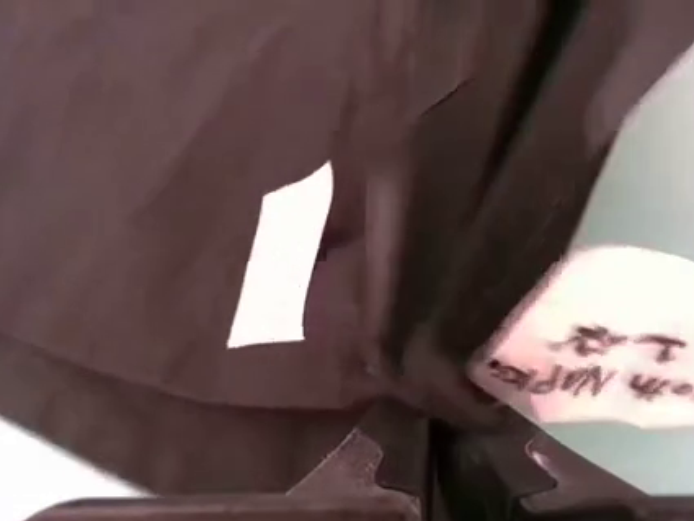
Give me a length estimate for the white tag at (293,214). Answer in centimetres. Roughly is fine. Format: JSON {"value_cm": 5}
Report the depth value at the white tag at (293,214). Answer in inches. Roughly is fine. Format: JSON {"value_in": 6}
